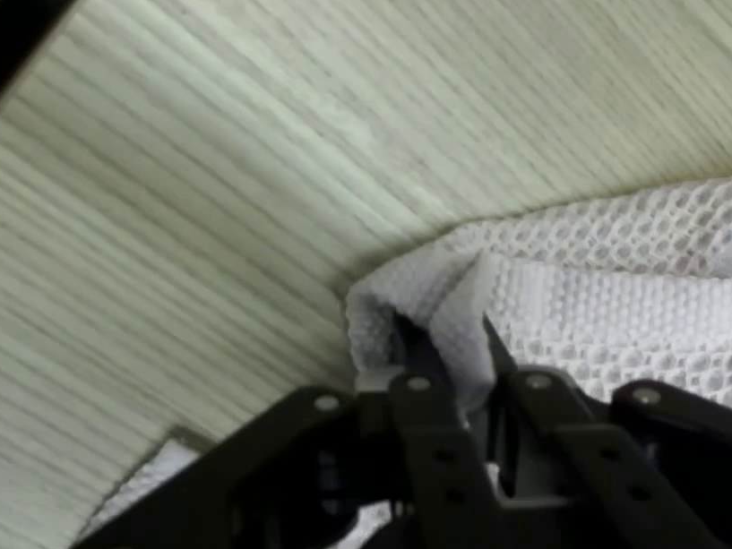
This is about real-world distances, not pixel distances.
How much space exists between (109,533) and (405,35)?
0.131m

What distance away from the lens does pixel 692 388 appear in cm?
17.4

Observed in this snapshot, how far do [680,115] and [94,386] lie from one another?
0.173 m

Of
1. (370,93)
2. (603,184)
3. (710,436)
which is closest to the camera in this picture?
(710,436)

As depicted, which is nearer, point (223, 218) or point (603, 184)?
point (223, 218)

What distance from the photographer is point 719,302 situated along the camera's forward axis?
172 millimetres

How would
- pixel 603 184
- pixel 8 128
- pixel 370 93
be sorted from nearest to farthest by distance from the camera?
1. pixel 8 128
2. pixel 370 93
3. pixel 603 184

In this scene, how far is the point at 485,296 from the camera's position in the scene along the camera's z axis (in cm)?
16.3

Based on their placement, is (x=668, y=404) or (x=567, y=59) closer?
(x=668, y=404)

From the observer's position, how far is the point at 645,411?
119mm

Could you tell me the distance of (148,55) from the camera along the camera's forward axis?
14.9 cm

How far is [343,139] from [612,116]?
0.076 metres

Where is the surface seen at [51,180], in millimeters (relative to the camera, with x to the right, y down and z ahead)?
(-73, -22, 147)

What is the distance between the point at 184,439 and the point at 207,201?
0.200 ft

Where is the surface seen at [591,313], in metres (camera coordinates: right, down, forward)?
(0.058, 0.010, 0.173)

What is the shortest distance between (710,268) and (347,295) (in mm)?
94

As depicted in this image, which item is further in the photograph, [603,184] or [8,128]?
[603,184]

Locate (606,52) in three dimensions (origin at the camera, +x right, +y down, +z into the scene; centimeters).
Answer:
(6.4, -5.9, 18.0)

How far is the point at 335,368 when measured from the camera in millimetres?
173

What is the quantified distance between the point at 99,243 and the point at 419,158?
0.082 m

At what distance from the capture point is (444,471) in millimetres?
92

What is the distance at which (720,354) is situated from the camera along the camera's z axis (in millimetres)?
174

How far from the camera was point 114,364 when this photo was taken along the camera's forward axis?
157 millimetres
